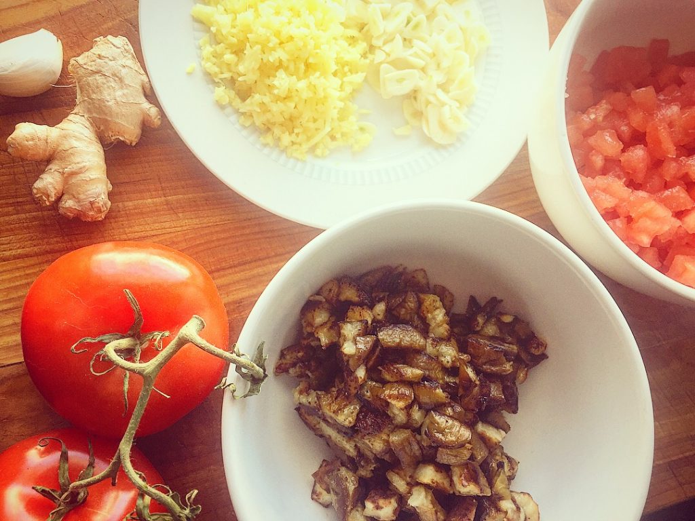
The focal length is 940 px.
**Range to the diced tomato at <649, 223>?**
34.2 cm

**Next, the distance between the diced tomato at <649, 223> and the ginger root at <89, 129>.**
21.7 cm

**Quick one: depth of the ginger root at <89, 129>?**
37.0 cm

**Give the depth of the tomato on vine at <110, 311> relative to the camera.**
32.5 cm

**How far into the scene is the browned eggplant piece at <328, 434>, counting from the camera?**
34.2 cm

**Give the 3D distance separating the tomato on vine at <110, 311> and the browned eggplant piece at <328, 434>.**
9.0 cm

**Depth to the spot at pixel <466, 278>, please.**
36.4 cm

